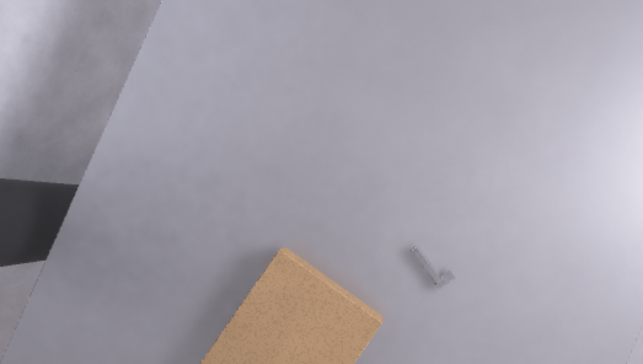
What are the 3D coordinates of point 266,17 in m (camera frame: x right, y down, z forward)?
(-0.050, -0.151, 0.435)

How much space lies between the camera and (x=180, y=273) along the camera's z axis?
0.431 m

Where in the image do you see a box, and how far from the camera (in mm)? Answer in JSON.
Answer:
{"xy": [287, 349], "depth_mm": 389}

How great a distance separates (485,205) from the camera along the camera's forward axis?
0.396 metres

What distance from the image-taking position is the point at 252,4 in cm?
43.8

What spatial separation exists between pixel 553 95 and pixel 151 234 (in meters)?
0.383

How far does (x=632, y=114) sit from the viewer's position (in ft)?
1.257

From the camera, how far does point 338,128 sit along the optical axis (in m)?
0.419

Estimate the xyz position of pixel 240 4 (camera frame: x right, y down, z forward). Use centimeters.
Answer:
(-7.4, -16.4, 43.9)

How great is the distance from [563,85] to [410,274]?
21.6cm

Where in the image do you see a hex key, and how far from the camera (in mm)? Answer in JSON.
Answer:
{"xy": [432, 269], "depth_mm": 392}

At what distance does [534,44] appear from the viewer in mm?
399

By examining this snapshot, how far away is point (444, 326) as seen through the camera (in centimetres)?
39.5

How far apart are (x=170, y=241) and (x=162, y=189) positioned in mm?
48

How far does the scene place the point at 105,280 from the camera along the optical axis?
44.1 cm
